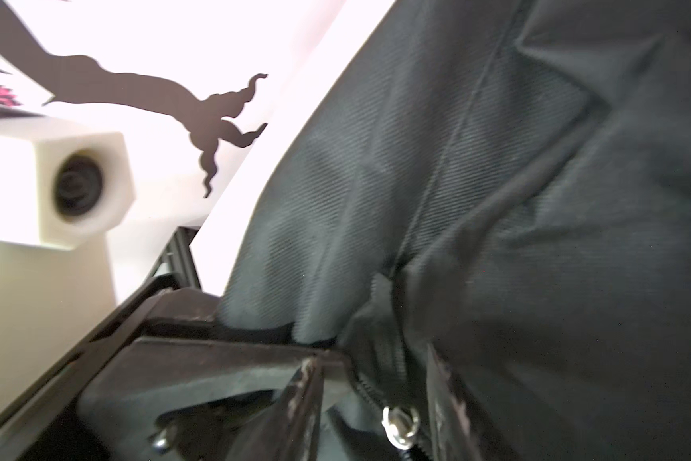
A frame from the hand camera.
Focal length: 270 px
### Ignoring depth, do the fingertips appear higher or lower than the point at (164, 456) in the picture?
higher

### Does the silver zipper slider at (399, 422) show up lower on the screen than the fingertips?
yes

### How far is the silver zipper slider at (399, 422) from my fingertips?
2.2 cm

